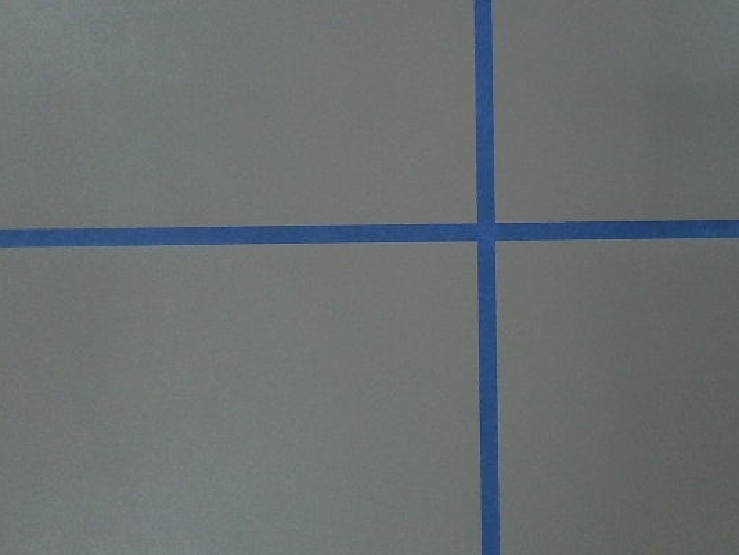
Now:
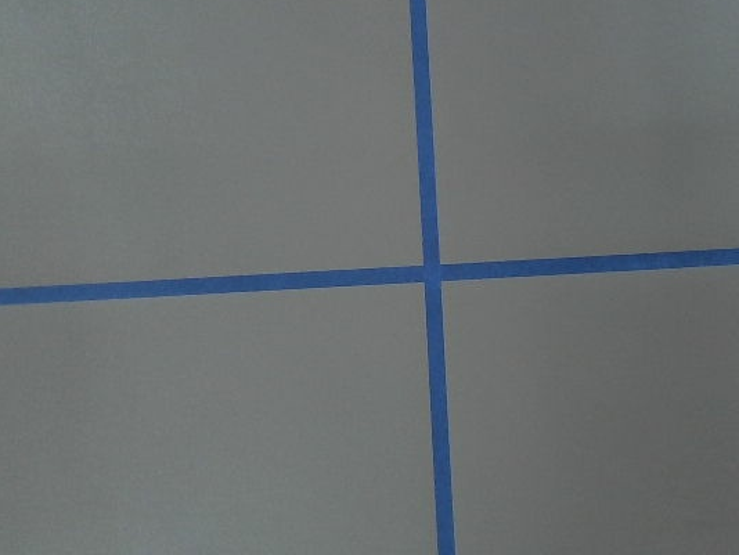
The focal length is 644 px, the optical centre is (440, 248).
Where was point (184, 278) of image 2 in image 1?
[219, 226]
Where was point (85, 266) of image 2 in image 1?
[112, 209]
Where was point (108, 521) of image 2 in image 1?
[130, 480]
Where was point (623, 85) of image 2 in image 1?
[703, 35]
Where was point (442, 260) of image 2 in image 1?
[497, 219]
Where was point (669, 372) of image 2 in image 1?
[736, 349]
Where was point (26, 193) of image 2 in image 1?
[51, 127]
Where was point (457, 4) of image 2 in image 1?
out of view
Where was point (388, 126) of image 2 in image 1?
[444, 70]
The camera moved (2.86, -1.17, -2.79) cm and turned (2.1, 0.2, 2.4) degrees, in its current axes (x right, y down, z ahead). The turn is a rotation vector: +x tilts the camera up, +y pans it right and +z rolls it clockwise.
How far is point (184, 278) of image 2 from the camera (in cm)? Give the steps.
In image 1: (219, 226)
Lens distortion: small
Without the rotation = (219, 226) rotated by (-2.1, -0.2, -2.4) degrees = (216, 259)
Disparity in x = 216 - 184 = 32 px
Pixels from centre = 216 - 440 = -224 px
Depth = (focal length × move right - pixels from centre × move ahead) / disparity = (644 × 2.86 - (-224) × (-2.79)) / 32 = (1841.84 - 624.96) / 32 = 1216.88 / 32 = 38.0 cm
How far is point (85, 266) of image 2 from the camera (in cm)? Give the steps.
In image 1: (112, 209)
Lens distortion: small
Without the rotation = (112, 209) rotated by (-2.1, -0.2, -2.4) degrees = (109, 246)
Disparity in x = 109 - 85 = 24 px
Pixels from centre = 109 - 440 = -331 px
Depth = (focal length × move right - pixels from centre × move ahead) / disparity = (644 × 2.86 - (-331) × (-2.79)) / 24 = (1841.84 - 923.49) / 24 = 918.35 / 24 = 38.3 cm
